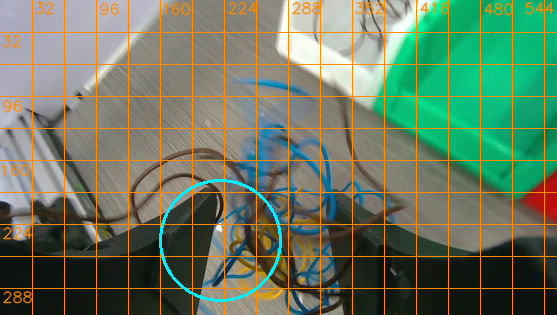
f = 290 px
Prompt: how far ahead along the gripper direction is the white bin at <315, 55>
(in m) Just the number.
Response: 0.164

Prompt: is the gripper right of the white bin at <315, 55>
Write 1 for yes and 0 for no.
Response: 0

